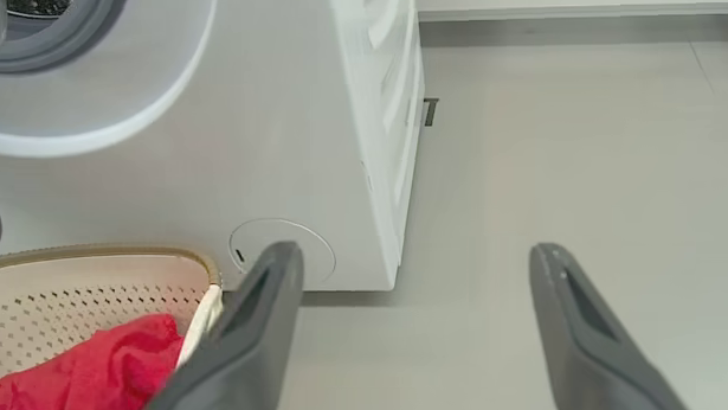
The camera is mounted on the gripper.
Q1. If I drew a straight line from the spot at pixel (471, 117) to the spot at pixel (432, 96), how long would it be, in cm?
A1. Looks like 8.8 cm.

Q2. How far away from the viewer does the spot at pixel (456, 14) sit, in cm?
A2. Somewhere near 97.5 cm.

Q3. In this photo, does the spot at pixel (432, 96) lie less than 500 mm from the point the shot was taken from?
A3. No

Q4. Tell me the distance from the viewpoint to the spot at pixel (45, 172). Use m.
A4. 0.534 m.

